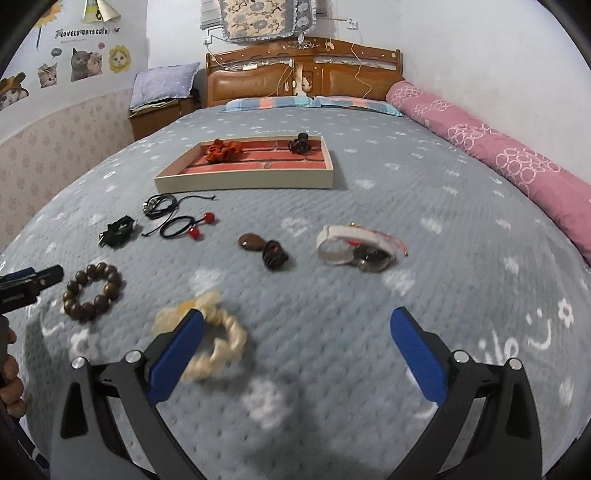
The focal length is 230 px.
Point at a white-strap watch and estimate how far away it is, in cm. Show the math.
Position in the image: (370, 252)
Endpoints: (353, 264), (360, 227)
Size in the image = √((360 − 353)² + (264 − 227)²) = 38 px
Real size ≈ 4.0 cm
Depth = focal length × real size ÷ size in the image = 230 × 4.0 ÷ 38 = 24.2 cm
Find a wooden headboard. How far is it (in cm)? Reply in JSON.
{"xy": [276, 67], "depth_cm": 152.2}
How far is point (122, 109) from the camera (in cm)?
132.8
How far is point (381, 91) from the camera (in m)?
1.51
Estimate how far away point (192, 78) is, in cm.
146.2
